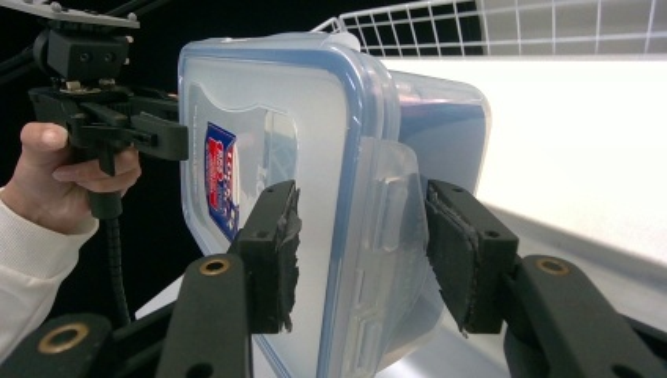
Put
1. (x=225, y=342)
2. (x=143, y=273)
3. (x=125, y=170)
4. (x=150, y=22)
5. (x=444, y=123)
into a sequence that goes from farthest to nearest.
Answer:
(x=143, y=273) → (x=150, y=22) → (x=125, y=170) → (x=444, y=123) → (x=225, y=342)

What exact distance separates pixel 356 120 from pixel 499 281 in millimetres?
47

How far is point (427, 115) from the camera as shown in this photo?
99 millimetres

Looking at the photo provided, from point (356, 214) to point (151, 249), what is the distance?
4.089 ft

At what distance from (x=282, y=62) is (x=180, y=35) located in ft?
3.39

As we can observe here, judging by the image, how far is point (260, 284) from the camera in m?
0.07

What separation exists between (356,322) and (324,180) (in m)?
0.04

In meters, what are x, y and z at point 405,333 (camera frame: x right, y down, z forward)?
(0.026, 0.053, 0.125)

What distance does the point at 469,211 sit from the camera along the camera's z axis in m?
0.08

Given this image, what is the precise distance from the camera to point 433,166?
110 millimetres

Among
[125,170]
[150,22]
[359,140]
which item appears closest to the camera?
[359,140]

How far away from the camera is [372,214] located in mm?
88

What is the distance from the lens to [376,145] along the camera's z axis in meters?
0.08

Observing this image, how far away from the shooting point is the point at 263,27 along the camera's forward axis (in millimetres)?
1101

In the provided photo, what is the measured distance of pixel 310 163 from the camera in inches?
3.91

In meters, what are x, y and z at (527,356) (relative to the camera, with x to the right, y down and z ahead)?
(0.037, 0.032, 0.064)

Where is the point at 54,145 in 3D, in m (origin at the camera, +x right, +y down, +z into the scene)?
(-0.188, -0.029, 0.229)

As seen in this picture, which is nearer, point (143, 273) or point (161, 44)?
point (161, 44)

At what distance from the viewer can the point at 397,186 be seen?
0.09 m

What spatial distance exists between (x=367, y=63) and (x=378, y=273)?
55 millimetres

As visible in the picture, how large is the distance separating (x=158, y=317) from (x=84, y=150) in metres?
0.27

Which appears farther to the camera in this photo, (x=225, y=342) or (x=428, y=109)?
(x=428, y=109)

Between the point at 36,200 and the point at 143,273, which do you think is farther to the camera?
the point at 143,273
